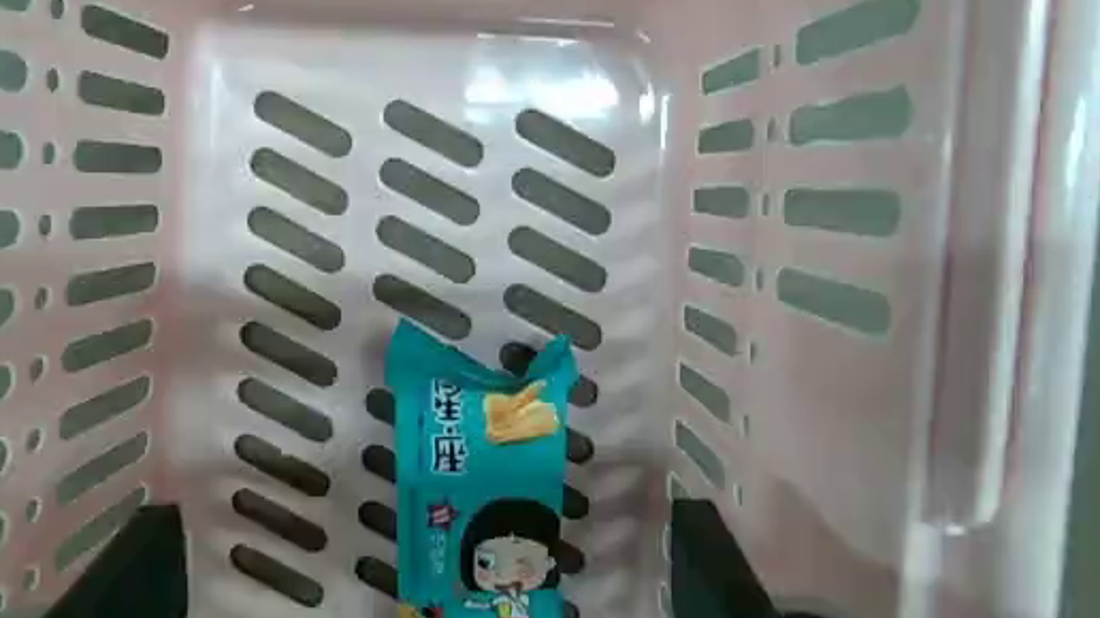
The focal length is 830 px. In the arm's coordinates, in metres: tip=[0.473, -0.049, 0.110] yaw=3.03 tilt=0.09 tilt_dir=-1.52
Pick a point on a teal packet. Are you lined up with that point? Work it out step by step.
Teal packet: at (480, 501)
Where the gripper would land: (454, 412)
Offset right in the picture ≈ 0.007 m
Offset up in the picture ≈ -0.025 m
Picture right, in the arm's axes = (cos(yaw), sin(yaw)) = (cos(3.03), sin(3.03)) = (-0.994, 0.111)
Picture up, in the arm's axes = (-sin(yaw), cos(yaw)) = (-0.111, -0.994)
Move = offset right * picture right + offset up * picture up = 0.007 * (-0.994, 0.111) + (-0.025) * (-0.111, -0.994) = (-0.004, 0.026) m
Goal = tip + move = (0.473, -0.049) + (-0.004, 0.026) = (0.469, -0.023) m
Distance to move = sqrt((-0.004)^2 + 0.026^2) = 0.026 m
Lined up (within 0.02 m)? 0.026 >= 0.02, so no
